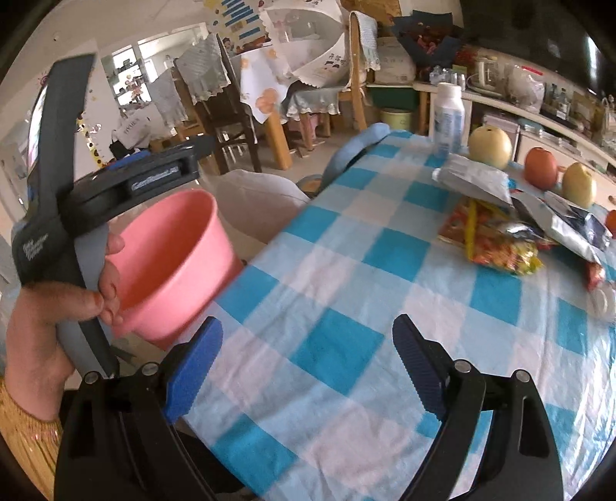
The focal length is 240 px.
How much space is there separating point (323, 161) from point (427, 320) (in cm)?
136.5

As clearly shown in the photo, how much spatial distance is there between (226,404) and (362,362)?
0.112 meters

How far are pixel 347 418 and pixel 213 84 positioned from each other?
1.372 meters

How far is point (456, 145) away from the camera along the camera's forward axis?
30.9cm

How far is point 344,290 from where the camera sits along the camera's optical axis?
0.679ft

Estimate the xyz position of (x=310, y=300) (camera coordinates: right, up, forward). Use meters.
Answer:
(0.001, -0.040, 0.206)

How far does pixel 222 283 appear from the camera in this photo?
253mm

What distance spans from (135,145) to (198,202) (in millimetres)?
3041

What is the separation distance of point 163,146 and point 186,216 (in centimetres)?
333.7

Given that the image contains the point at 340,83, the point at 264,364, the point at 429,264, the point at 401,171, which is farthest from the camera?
the point at 340,83

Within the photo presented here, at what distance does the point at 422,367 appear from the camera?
0.077 meters

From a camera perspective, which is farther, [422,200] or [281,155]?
[281,155]

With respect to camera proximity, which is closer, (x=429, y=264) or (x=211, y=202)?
(x=429, y=264)

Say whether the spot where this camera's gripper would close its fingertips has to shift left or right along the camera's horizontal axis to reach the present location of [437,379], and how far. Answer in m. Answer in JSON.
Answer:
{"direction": "right", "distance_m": 0.043}

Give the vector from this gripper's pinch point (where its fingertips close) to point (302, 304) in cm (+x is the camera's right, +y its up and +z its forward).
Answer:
(-0.7, -0.6, 7.6)

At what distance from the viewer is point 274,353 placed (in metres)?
0.178

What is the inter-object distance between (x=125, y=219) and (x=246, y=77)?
164.3cm

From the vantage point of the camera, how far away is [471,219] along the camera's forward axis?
0.195 metres

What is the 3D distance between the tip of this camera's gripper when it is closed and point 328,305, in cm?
7.3

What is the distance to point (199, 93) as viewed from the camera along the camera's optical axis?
3.285ft

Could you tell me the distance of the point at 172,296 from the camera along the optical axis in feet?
0.631

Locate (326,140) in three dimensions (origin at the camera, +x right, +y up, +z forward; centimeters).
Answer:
(12.1, 84.4, 161.0)

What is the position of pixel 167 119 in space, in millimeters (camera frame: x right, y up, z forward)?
(-1007, 960, 1254)

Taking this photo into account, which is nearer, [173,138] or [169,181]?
[169,181]

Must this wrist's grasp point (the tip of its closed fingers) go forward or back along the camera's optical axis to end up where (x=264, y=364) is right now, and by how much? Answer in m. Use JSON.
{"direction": "forward", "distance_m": 0.043}

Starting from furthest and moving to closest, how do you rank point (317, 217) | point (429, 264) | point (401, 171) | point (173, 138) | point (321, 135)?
point (173, 138) > point (321, 135) > point (401, 171) > point (317, 217) > point (429, 264)

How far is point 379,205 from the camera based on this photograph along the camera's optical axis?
277 millimetres
